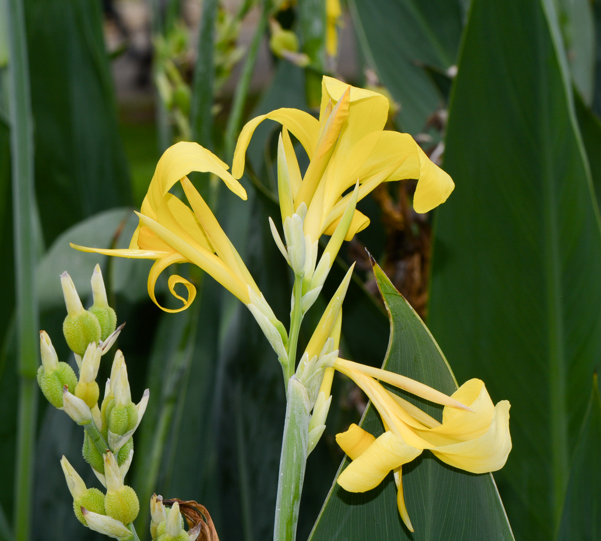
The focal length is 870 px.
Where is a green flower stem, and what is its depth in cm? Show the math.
Location: (294, 330)
Edge pixels: (287, 387), (300, 276)
Span in the image = sqrt((300 - 287)^2 + (387 - 276)^2) = 112 px
Actual span ≈ 4.4 cm
Depth = focal length * actual span / span in the image = 870 * 4.4 / 112 = 34.2 cm
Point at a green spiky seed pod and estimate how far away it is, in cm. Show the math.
Location: (81, 331)
Edge pixels: (73, 352), (89, 311)
Span in the image = sqrt((89 - 73)^2 + (352 - 311)^2) = 44 px
Actual span ≈ 1.7 cm
Depth = focal length * actual span / span in the image = 870 * 1.7 / 44 = 33.6 cm
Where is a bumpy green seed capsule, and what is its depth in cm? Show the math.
Location: (102, 304)
Edge pixels: (94, 267), (108, 335)
Span in the image = sqrt((108 - 94)^2 + (335 - 267)^2) = 69 px
Actual span ≈ 2.9 cm
Depth = focal length * actual span / span in the image = 870 * 2.9 / 69 = 36.6 cm
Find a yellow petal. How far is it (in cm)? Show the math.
Location: (402, 384)
Edge pixels: (337, 359), (470, 410)
Span in the image = sqrt((470 - 337)^2 + (410 - 359)^2) = 142 px
Actual span ≈ 5.7 cm
Depth = focal length * actual span / span in the image = 870 * 5.7 / 142 = 34.9 cm
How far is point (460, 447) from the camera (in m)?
0.34
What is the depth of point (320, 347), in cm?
35.2
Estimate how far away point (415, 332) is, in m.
0.41
